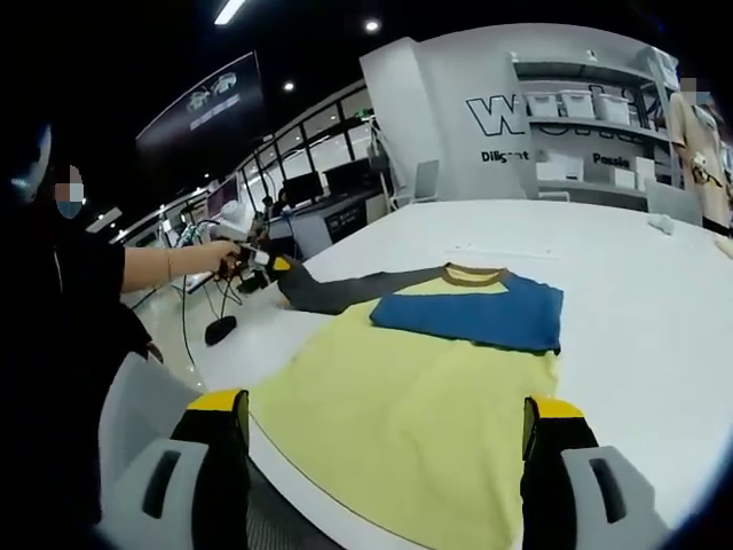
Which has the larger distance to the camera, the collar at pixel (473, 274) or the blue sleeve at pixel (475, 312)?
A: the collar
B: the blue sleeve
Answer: A
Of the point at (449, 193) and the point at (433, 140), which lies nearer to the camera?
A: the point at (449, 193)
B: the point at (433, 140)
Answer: B
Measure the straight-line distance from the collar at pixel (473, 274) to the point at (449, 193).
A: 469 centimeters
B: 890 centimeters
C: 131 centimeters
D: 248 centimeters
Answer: D
